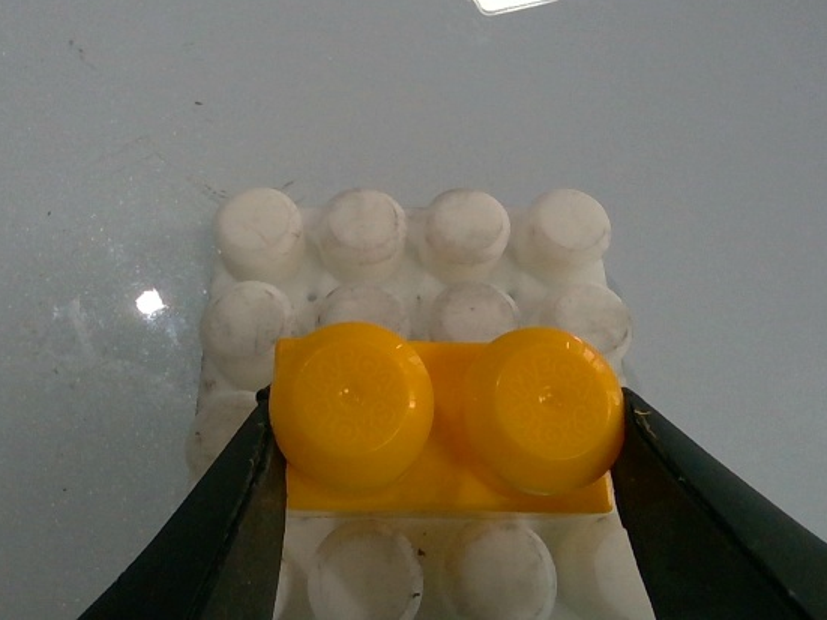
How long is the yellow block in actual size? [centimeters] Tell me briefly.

In the real world, the longest dimension of the yellow block is about 5.2 cm.

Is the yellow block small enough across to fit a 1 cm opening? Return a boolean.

false

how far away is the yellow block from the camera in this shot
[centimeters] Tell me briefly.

The estimated depth of the yellow block from the camera is 8.6 cm.

